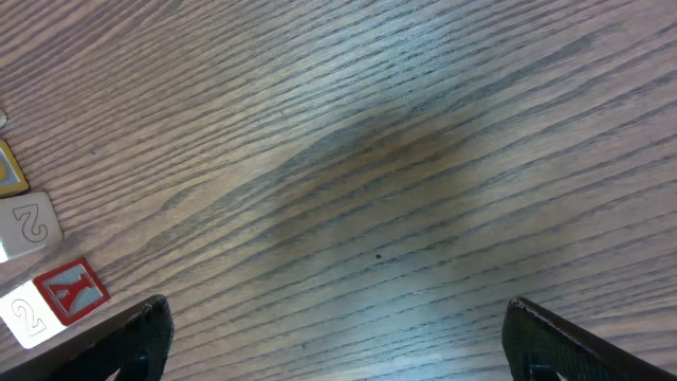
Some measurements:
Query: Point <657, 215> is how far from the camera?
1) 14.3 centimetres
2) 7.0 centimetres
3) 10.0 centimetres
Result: 1)
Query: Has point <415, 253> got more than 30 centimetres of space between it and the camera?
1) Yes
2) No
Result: 2)
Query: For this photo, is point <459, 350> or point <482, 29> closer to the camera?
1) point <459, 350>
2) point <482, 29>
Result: 2)
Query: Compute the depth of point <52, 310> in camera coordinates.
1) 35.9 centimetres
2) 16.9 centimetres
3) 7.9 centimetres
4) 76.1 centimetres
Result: 2)
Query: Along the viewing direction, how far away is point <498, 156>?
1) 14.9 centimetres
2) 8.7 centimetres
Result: 1)
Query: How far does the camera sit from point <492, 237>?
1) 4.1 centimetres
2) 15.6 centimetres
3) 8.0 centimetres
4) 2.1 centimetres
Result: 2)
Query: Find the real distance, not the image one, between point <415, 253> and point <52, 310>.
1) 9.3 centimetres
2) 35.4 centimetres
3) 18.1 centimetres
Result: 3)
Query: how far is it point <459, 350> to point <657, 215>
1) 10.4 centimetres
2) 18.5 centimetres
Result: 1)
